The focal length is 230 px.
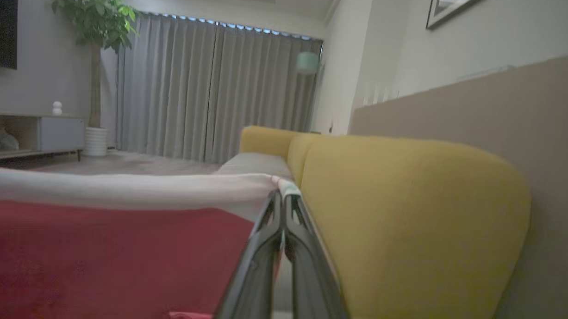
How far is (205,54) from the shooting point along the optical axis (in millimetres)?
3469

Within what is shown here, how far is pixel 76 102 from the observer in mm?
2721

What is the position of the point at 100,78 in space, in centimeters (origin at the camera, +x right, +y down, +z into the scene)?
(-232.8, -102.6, 287.8)

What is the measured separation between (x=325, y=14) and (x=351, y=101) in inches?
86.02

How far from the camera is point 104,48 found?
271.7 cm

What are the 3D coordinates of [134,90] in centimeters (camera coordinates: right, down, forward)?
(-223.3, -103.6, 343.8)

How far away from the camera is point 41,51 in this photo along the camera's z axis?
2.233 metres

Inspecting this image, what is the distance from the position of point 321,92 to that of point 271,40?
3.891 feet

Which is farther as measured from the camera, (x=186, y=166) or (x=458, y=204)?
(x=186, y=166)

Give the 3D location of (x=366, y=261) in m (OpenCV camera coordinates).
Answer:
(0.181, 0.226, 0.485)

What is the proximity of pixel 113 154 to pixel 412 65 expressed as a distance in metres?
3.637

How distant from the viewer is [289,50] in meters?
3.561

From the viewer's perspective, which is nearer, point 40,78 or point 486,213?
point 486,213

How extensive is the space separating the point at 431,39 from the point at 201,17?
10.290 feet

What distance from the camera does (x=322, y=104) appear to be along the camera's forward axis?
112.85 inches

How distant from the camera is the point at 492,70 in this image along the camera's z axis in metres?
0.927

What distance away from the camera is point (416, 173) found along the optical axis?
0.438m

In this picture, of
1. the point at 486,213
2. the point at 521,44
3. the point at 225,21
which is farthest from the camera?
the point at 225,21

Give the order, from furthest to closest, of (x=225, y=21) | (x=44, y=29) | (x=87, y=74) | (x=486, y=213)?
(x=225, y=21), (x=87, y=74), (x=44, y=29), (x=486, y=213)

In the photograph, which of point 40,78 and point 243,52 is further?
point 243,52

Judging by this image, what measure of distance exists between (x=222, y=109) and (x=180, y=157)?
3.270ft

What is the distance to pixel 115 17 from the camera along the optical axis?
2630 mm

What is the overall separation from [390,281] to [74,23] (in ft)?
12.283
